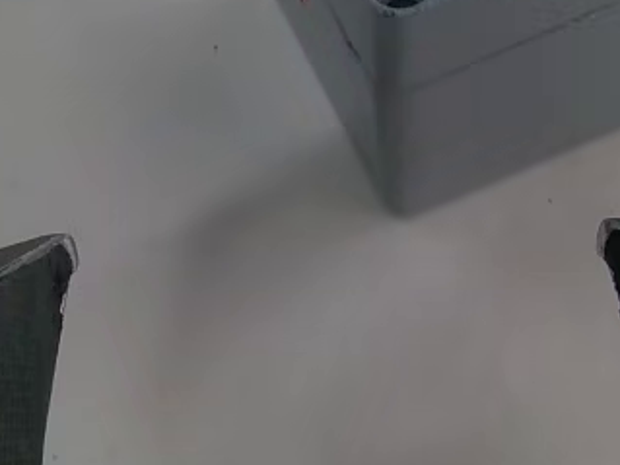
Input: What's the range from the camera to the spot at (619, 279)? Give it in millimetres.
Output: 101 millimetres
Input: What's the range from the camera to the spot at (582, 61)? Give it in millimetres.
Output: 121 millimetres
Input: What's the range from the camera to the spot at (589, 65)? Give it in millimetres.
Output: 122 millimetres
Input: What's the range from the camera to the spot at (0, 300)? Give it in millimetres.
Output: 76 millimetres
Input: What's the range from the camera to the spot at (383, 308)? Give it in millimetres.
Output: 140 millimetres
